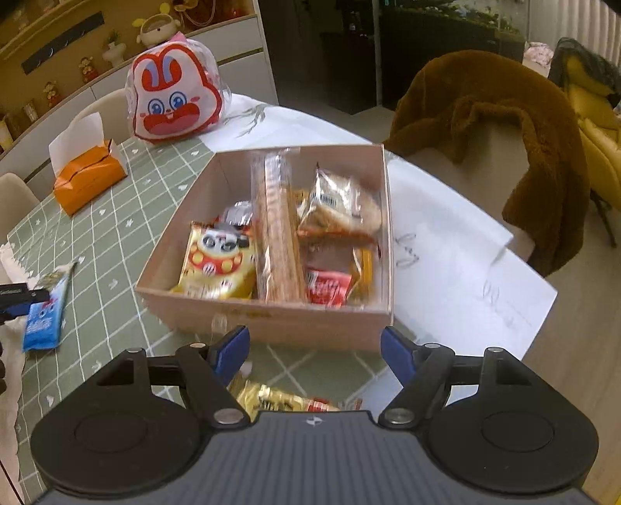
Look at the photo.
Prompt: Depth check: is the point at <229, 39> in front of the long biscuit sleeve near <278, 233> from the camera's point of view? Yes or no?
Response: no

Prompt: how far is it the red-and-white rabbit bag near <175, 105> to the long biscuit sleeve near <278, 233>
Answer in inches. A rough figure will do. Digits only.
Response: 17

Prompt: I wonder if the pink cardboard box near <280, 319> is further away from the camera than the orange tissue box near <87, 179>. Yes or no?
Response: no

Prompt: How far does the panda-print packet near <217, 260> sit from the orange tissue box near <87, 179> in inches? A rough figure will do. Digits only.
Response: 16

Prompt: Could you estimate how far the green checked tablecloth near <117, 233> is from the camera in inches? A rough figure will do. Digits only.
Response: 14

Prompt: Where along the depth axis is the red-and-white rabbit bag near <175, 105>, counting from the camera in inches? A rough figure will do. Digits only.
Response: 18

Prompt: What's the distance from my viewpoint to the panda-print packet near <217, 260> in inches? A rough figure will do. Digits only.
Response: 10

